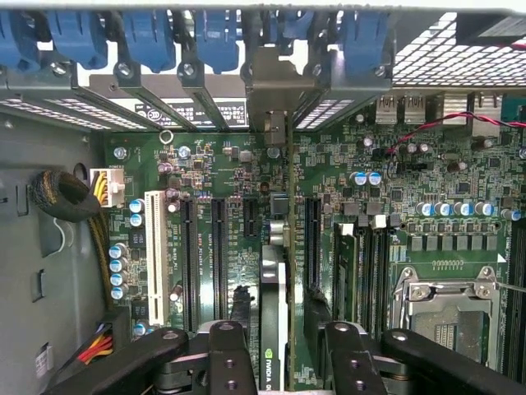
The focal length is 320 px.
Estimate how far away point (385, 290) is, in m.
0.22
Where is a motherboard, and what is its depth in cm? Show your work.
Position in the image: (400, 236)
Edges: (113, 265), (510, 242)
Size in pixels = sqrt((510 - 113)^2 + (265 - 242)^2) = 398 px
Physical size ≈ 27.0 cm
Distance = focal length * physical size / size in pixels = 320 * 27.0 / 398 = 21.7 cm
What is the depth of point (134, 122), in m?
0.17
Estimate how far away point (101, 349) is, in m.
0.19
